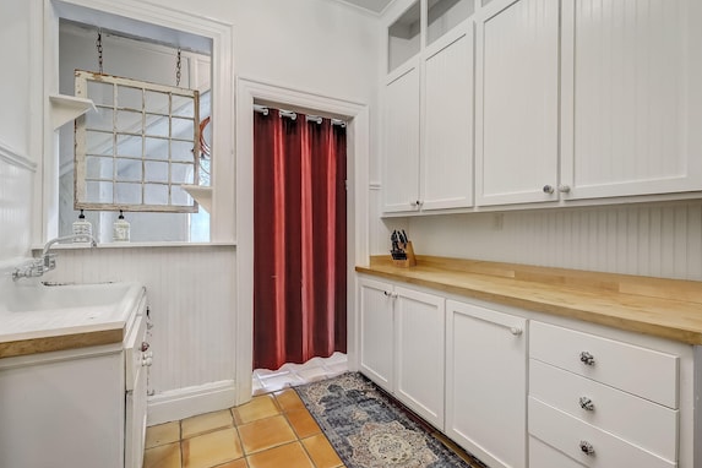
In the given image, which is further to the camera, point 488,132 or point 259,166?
point 259,166

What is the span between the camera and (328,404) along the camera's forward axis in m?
2.06

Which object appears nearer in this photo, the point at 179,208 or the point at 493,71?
the point at 493,71

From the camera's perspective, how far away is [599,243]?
1.58 meters

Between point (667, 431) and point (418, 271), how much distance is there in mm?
1342

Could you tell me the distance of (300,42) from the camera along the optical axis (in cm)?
230

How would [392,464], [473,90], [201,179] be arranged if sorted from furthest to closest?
[201,179]
[473,90]
[392,464]

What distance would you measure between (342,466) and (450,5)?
2.77 metres

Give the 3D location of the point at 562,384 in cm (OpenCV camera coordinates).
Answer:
(73, 52, 114)

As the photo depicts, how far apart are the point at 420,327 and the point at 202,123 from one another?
204cm

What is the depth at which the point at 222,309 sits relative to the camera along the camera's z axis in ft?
6.75

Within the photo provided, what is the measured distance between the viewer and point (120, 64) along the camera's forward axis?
92.6 inches

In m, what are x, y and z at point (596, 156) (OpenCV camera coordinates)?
(0.98, -0.31, 1.35)

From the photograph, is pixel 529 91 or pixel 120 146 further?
pixel 120 146

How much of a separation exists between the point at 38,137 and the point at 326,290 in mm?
1979

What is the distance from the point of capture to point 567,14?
4.67ft

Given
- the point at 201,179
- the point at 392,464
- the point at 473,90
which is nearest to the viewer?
the point at 392,464

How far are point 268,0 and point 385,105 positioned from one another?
1.03 meters

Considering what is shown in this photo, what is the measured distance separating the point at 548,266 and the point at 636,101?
0.85 meters

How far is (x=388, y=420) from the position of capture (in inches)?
74.2

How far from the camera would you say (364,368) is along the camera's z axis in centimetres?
239

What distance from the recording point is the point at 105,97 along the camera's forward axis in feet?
6.80

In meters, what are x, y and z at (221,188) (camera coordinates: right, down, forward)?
(-0.79, -0.28, 2.03)
